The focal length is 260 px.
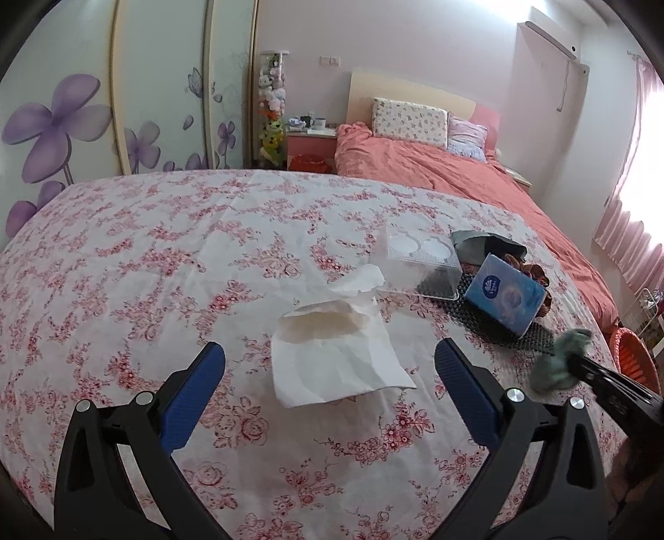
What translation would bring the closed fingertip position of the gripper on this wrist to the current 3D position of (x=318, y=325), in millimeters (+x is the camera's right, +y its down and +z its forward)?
(-7, -4, 12)

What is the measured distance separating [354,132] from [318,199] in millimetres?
1719

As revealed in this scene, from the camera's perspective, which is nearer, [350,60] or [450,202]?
[450,202]

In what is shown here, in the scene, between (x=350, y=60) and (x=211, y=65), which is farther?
(x=350, y=60)

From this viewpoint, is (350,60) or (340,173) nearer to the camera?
(340,173)

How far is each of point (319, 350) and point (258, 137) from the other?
246.5 cm

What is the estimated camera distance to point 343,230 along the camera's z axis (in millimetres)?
309

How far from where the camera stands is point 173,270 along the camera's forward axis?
0.746 ft

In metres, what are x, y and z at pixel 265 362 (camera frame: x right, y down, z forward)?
(-0.047, 0.066, 0.173)

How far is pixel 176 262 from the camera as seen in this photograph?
23.6cm

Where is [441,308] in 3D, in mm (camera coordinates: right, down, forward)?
(107, 36, 230)

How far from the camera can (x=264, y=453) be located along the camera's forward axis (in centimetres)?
12.4

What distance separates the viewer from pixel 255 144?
2.163 meters

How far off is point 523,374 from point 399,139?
2078mm

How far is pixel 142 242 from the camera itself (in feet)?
0.835

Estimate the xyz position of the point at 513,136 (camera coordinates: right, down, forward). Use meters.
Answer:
(1.969, -1.454, 1.954)

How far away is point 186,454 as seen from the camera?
0.111 meters

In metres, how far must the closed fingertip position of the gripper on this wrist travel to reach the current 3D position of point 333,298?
0.025

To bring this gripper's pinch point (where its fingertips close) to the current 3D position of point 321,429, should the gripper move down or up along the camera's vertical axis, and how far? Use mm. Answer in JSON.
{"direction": "down", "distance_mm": 66}

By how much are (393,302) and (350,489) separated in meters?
0.162

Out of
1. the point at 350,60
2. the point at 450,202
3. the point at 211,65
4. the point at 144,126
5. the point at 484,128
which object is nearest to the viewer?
the point at 450,202

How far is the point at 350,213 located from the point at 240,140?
2.093 m

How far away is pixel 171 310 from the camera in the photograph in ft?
0.630

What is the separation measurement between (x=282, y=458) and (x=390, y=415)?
0.251ft

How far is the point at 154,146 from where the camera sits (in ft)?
2.957

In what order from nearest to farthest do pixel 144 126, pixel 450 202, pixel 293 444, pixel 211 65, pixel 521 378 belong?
pixel 293 444 < pixel 521 378 < pixel 450 202 < pixel 144 126 < pixel 211 65

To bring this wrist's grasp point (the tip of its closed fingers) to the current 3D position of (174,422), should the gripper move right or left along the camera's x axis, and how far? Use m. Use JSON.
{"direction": "left", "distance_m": 0.049}
